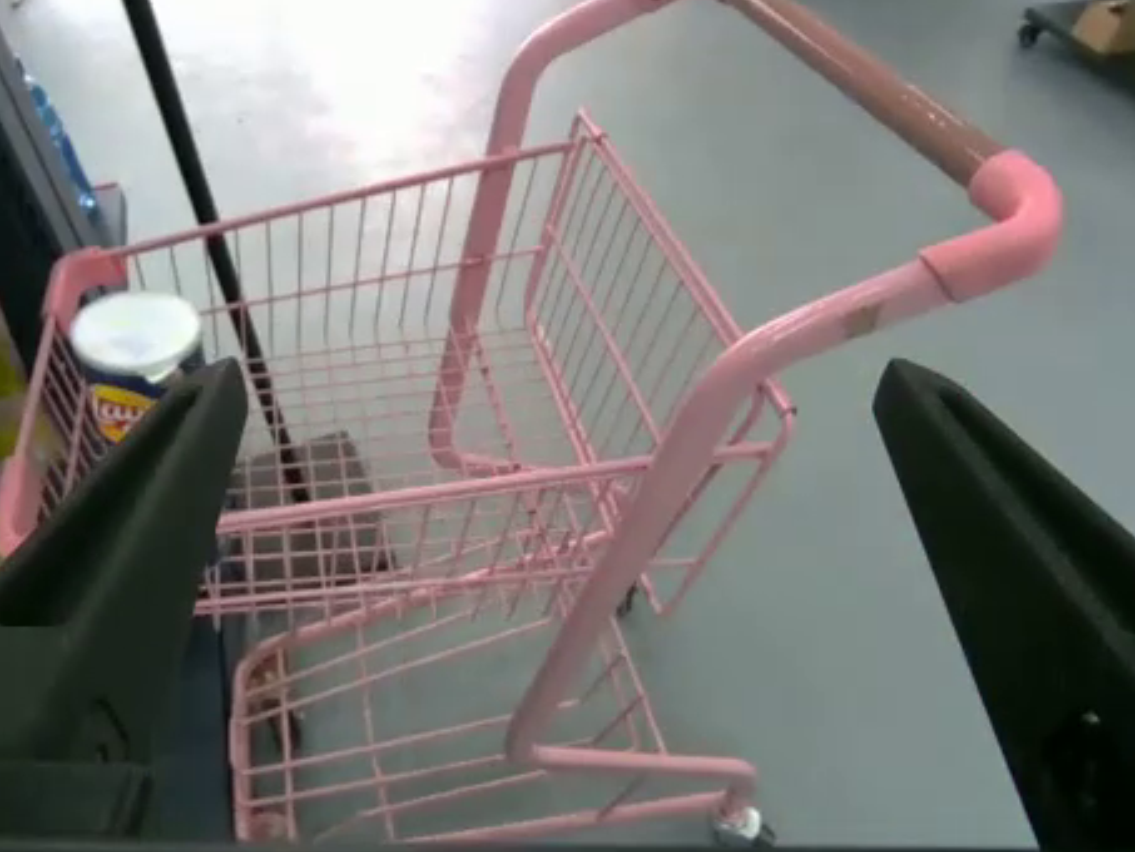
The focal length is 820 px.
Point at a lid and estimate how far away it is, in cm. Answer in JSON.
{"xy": [136, 329], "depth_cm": 45.3}
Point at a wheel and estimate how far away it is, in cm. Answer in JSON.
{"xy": [742, 830], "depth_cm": 98.5}
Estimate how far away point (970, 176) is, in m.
0.43
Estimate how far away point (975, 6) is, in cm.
277.6
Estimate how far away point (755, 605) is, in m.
1.25
